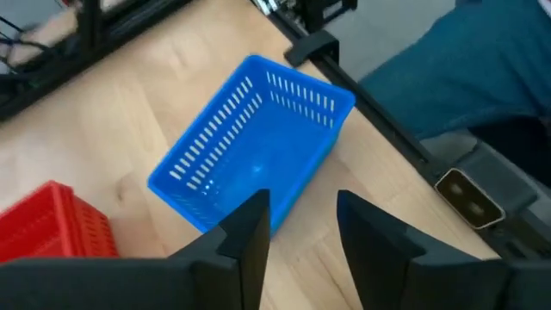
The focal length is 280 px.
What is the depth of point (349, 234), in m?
0.090
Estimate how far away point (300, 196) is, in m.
0.251
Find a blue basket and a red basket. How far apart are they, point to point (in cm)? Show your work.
Blue basket: at (255, 145), depth ~ 28.4 cm
Red basket: at (40, 237), depth ~ 27.4 cm
Gap across the image ~ 23.1 cm
Depth gap = 28.4 - 27.4 = 1.0 cm
Total distance = sqrt(gap across the image**2 + depth gap**2) = sqrt(23.1**2 + 1.0**2) = 23.1 cm
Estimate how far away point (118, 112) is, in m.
0.352
